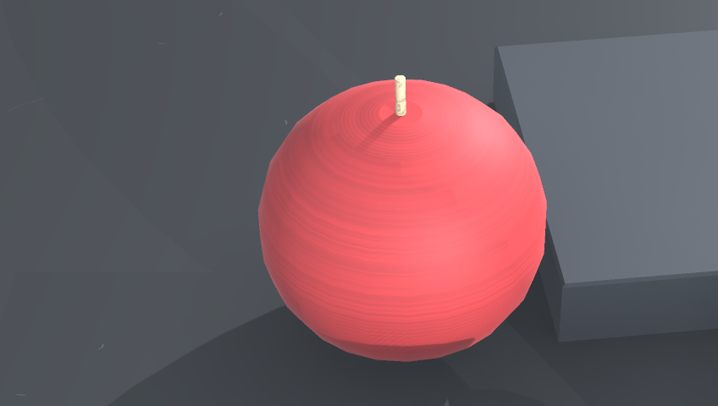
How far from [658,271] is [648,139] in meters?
0.06

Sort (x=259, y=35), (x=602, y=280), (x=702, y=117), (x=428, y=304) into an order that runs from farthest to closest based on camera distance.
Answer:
1. (x=259, y=35)
2. (x=702, y=117)
3. (x=602, y=280)
4. (x=428, y=304)

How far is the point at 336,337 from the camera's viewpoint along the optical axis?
0.40 m

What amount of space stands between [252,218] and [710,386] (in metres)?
0.14

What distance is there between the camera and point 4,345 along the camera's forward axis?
430 millimetres

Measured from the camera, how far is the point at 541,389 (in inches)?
16.20

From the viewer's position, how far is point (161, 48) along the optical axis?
53.8cm

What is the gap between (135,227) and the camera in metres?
0.47

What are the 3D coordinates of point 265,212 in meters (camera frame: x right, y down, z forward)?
(-0.023, 0.002, 0.400)

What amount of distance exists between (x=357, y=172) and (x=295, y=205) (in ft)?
0.06

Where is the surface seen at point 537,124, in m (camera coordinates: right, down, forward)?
(0.051, -0.022, 0.464)

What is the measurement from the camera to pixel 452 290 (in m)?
0.38

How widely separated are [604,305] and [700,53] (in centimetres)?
11.0

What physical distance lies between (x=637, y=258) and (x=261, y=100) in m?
0.15

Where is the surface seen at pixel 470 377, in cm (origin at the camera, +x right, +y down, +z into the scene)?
(2.9, 4.5, 41.5)

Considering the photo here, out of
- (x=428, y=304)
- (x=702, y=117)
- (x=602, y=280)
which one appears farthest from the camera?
(x=702, y=117)

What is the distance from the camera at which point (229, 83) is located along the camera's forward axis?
52.1cm

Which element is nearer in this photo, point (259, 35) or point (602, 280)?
point (602, 280)

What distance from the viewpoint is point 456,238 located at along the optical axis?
379 millimetres

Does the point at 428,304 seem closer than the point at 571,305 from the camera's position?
Yes

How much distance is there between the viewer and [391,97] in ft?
1.30

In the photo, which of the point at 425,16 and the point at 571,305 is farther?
the point at 425,16
